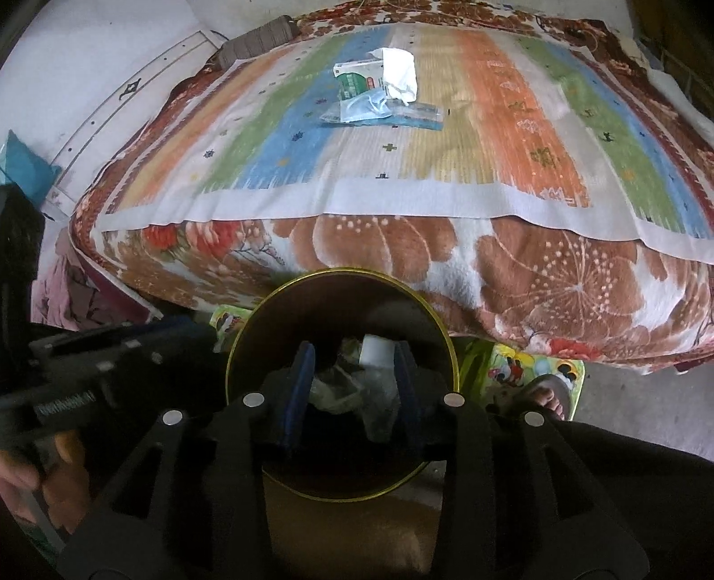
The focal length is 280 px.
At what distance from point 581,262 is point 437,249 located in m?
0.151

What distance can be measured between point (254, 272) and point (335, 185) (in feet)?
0.530

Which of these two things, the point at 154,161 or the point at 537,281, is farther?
the point at 154,161

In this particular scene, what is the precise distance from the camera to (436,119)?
0.998 ft

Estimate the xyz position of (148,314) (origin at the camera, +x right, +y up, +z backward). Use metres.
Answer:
(-0.668, -0.085, -0.699)

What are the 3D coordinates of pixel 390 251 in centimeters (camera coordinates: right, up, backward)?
(3.2, 3.6, -26.2)

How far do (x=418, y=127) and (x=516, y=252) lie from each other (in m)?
0.198

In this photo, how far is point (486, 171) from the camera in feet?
0.789

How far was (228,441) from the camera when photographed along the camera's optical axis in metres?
0.062

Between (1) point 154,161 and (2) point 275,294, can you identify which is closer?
(2) point 275,294

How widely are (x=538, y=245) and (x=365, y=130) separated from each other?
247 mm

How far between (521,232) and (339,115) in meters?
0.301

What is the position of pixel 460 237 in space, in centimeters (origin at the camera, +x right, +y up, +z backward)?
(9.5, 4.8, -23.7)

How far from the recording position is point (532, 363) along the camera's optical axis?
0.426m

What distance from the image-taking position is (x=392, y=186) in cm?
25.8

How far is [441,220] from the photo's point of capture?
240 millimetres

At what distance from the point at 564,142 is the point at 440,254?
0.256 m

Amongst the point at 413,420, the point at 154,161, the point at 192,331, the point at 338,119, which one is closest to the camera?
the point at 413,420

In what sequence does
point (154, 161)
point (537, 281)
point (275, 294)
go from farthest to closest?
point (154, 161) → point (275, 294) → point (537, 281)

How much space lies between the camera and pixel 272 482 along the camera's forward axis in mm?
255

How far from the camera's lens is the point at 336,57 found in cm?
51.5

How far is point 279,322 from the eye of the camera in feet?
1.104

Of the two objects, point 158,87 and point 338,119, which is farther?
point 158,87
